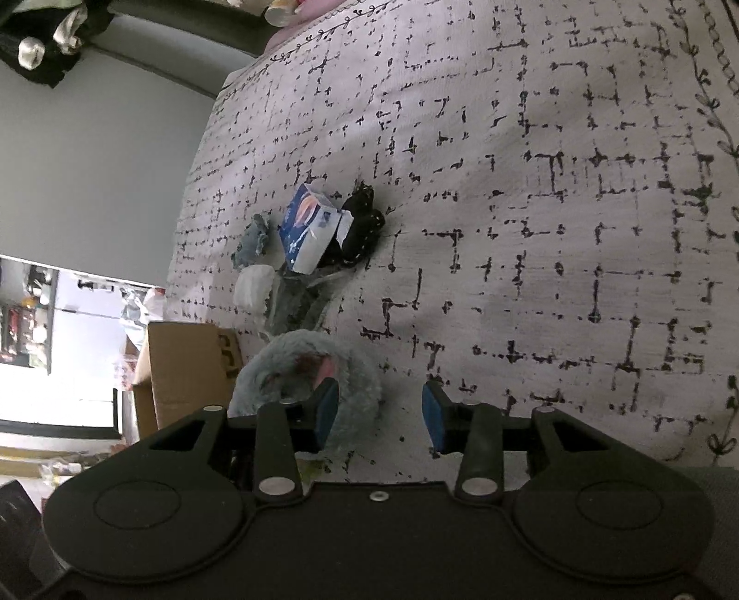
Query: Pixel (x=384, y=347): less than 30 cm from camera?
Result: yes
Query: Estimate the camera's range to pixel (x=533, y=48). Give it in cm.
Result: I'd estimate 16.3 cm.
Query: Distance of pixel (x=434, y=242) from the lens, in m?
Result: Looks like 0.194 m.
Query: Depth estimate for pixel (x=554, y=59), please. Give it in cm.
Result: It's 15.4 cm away.
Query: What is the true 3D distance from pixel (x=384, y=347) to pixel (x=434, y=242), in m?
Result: 0.069 m
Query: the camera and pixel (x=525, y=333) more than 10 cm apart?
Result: yes
